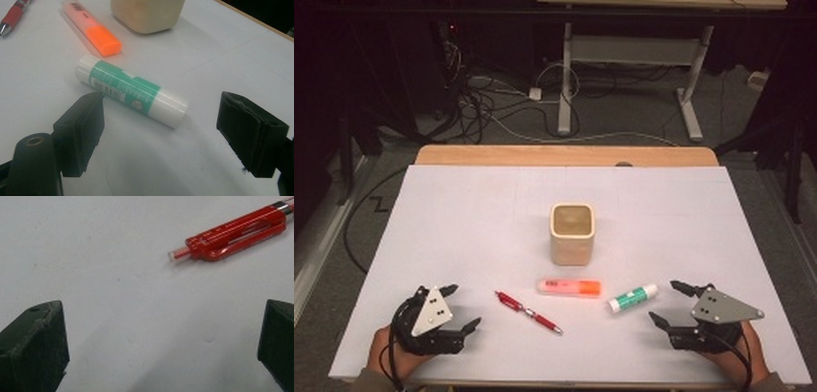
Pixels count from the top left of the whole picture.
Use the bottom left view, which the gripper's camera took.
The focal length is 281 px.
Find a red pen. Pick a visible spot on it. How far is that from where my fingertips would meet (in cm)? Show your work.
Where the fingertips would meet: at (162, 324), depth ≈ 10.8 cm
Red pen: at (268, 221), depth ≈ 14.0 cm
Ahead = object depth - fingertip depth = 14.0 - 10.8 = 3.2 cm
Right of the fingertips ≈ 5.5 cm
Down from the fingertips ≈ -5.4 cm
Distance = √(ahead² + right² + down²) = √(3.2² + 5.5² + (-5.4)²) = 8.3 cm
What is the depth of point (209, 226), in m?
0.16
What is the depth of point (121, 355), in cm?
12.9
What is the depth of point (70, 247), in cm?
17.7
